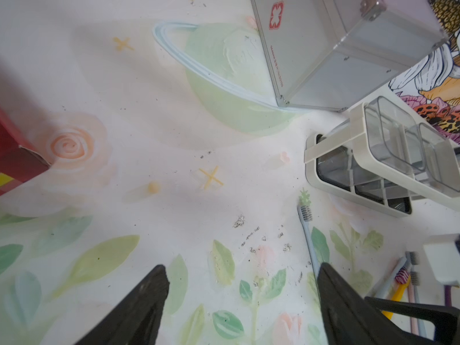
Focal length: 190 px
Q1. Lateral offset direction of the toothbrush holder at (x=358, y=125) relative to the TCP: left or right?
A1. right

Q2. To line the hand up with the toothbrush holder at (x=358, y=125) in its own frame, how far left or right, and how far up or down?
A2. right: 5.2 in, up: 1.1 in

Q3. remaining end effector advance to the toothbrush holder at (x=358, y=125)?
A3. about 6.2 in

